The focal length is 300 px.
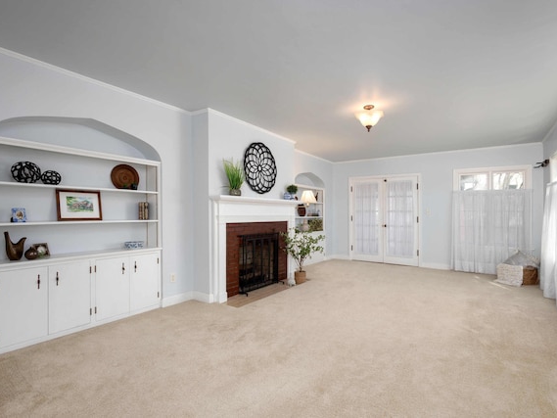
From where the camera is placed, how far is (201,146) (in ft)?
13.8

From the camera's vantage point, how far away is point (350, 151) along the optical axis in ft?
21.2

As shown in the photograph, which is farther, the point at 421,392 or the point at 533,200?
the point at 533,200

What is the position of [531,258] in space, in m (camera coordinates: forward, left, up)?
(5.15, -4.59, -0.91)

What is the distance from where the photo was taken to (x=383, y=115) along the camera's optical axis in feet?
13.5

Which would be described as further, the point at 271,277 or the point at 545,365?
the point at 271,277

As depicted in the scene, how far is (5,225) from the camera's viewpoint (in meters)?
2.82

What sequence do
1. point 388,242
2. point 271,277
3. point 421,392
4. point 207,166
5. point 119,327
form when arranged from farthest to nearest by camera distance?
point 388,242
point 271,277
point 207,166
point 119,327
point 421,392

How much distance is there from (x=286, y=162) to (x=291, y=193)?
0.58 m

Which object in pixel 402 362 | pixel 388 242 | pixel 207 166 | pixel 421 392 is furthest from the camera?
pixel 388 242

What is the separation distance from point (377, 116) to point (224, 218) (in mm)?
2446

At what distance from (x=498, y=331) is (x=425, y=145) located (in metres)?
3.88

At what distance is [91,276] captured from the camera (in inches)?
129

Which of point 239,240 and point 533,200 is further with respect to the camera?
point 533,200

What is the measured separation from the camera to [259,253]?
16.2 feet

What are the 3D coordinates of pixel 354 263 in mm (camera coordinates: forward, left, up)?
(7034, -1850, -1321)

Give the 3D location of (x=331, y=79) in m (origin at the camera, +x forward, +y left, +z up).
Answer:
(3.06, -0.56, 1.35)

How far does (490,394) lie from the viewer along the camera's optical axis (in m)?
1.98

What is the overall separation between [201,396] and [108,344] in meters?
1.38

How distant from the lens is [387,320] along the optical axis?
3.37 metres

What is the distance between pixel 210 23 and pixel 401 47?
155cm

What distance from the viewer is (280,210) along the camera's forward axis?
5.25 meters

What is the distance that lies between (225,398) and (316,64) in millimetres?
2832
